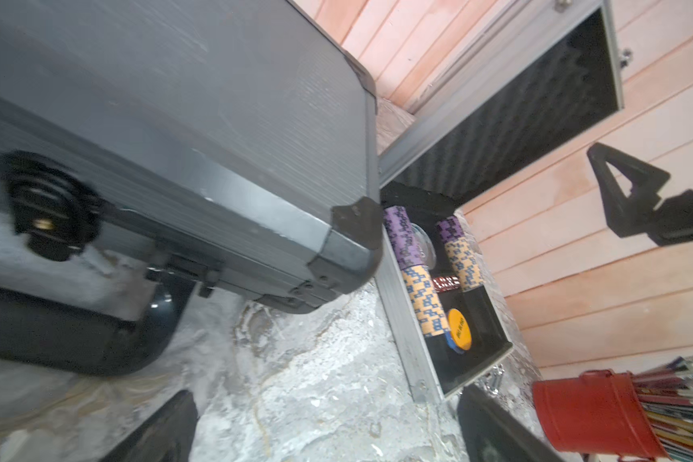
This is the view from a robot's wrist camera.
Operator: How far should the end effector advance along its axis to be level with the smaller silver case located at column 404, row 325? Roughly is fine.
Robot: 6 inches.
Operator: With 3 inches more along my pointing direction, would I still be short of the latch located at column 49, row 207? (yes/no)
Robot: no
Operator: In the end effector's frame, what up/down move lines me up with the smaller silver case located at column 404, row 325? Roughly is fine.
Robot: Go 4 inches down.
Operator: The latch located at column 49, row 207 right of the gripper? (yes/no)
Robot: no
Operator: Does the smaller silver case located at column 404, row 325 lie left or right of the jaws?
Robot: Right!
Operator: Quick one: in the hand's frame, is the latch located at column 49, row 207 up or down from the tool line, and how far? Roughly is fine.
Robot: Just 2 inches up.
